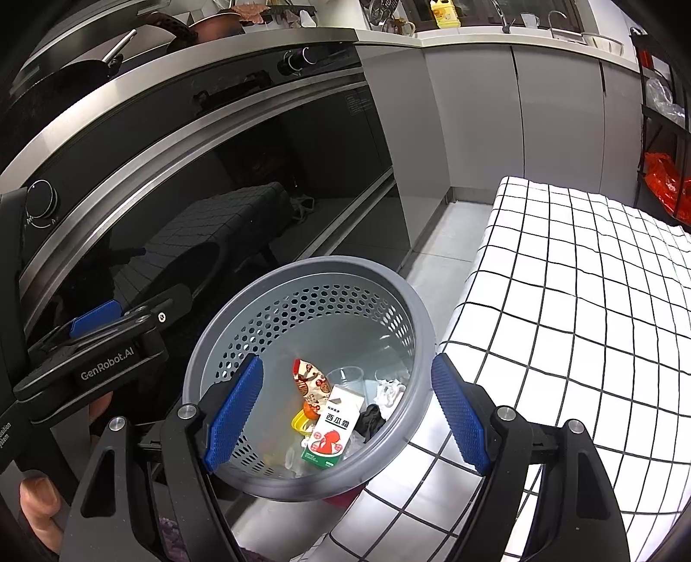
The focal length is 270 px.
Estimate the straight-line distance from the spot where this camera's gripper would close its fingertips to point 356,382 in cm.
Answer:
32.3

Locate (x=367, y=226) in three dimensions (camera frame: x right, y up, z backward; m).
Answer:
(0.049, 0.165, -0.632)

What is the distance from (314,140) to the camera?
0.432 meters

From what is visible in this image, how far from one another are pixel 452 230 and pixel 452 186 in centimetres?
26.1

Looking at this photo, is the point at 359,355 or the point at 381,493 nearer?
the point at 381,493

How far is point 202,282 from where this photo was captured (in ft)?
1.120

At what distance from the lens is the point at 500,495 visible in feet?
0.129

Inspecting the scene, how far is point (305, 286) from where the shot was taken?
344mm

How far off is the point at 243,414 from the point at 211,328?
0.797ft

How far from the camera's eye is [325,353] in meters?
0.414

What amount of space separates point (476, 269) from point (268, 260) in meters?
0.317

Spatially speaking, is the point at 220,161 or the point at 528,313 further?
the point at 220,161

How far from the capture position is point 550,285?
214mm

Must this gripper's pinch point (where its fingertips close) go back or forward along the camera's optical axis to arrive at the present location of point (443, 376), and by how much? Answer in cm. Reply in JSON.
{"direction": "back", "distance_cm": 3.0}

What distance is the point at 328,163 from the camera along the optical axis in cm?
47.5

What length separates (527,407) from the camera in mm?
152

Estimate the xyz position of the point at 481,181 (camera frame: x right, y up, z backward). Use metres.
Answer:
(0.590, 0.498, -0.982)

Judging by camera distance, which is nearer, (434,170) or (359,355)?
(359,355)

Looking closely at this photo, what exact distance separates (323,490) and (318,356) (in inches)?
10.74

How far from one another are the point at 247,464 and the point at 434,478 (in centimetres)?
17.7

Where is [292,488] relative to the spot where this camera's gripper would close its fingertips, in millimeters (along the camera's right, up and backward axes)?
(-39, -98, -16)

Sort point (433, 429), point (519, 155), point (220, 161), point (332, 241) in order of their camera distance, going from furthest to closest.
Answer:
point (519, 155) > point (332, 241) > point (220, 161) > point (433, 429)

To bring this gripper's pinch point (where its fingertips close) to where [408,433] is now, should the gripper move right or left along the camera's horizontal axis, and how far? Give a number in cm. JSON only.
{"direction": "right", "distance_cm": 4.2}

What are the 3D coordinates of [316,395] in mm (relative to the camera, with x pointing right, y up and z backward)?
(-47, -156, -386)

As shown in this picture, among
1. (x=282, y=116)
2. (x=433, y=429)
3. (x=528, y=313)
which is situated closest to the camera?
(x=433, y=429)

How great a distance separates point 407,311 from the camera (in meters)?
0.233

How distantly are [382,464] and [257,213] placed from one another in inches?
14.72
